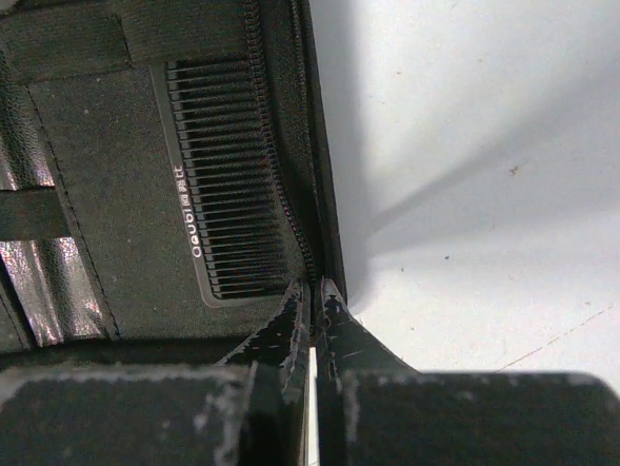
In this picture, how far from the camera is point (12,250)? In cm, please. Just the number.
15.6
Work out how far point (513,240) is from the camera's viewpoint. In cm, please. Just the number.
15.3
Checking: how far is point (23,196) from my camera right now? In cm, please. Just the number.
14.8
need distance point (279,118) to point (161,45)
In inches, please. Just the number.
1.5
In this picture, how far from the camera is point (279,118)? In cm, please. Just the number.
13.3
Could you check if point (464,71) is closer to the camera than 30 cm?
yes
